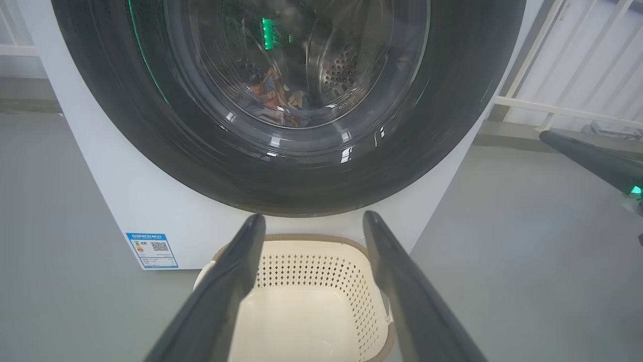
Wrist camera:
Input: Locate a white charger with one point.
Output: There isn't a white charger in this view.
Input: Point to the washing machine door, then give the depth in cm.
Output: (126, 126), 27.6 cm
